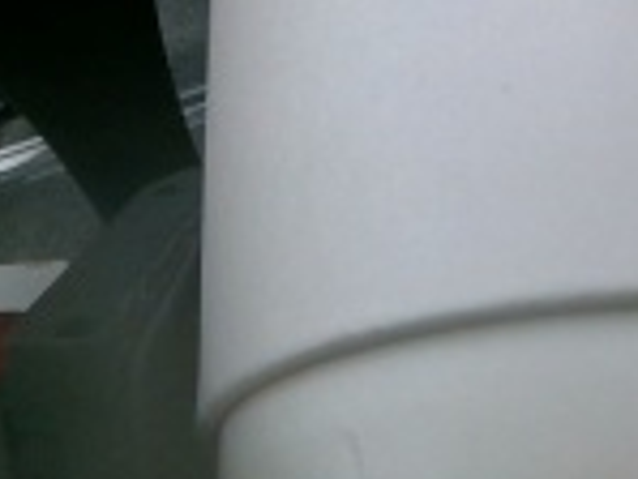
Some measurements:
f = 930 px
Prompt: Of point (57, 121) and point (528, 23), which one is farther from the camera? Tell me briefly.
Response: Point (57, 121) sits farther back.

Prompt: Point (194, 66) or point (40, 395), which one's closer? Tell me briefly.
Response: Going with point (40, 395).

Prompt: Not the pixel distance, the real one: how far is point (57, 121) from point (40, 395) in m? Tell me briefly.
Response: Around 0.419 m, point to point.

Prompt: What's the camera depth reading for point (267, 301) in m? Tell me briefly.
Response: It's about 0.061 m away.

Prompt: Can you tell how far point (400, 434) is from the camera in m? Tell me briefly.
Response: Its depth is about 0.053 m.

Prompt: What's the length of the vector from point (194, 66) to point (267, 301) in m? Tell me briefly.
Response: Around 1.501 m, point to point.

